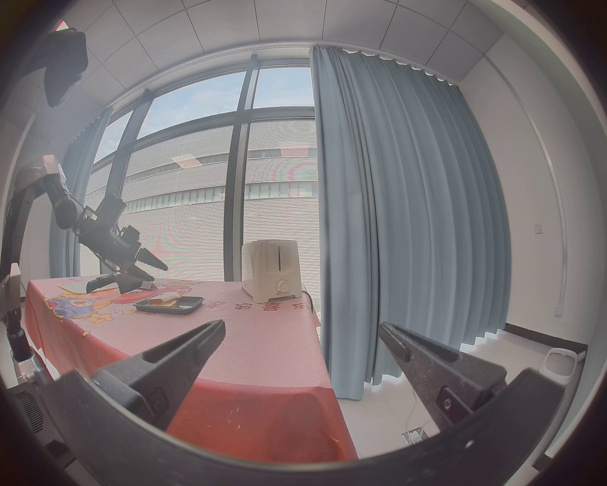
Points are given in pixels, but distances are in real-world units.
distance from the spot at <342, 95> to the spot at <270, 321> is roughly 1365 mm
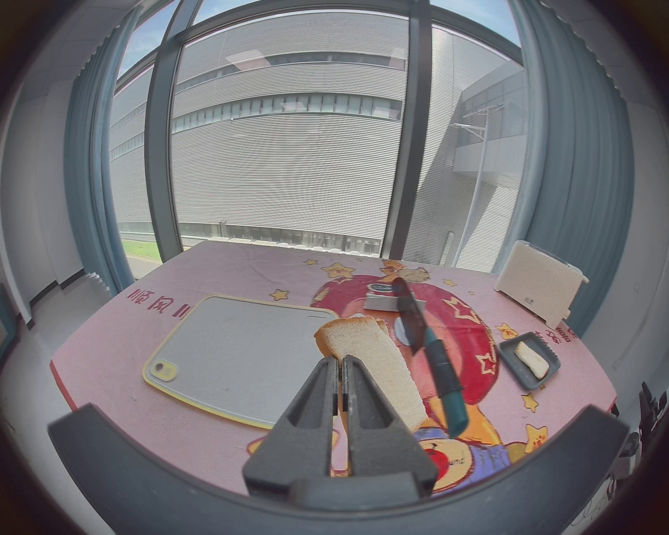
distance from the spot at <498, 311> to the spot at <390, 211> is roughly 628 mm
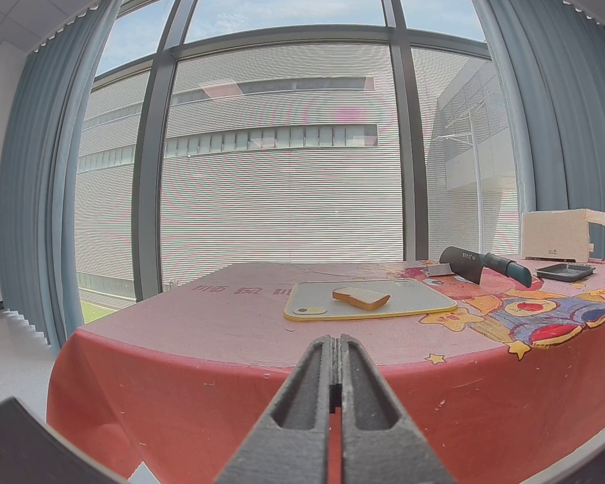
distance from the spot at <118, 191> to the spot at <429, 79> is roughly 1996 mm
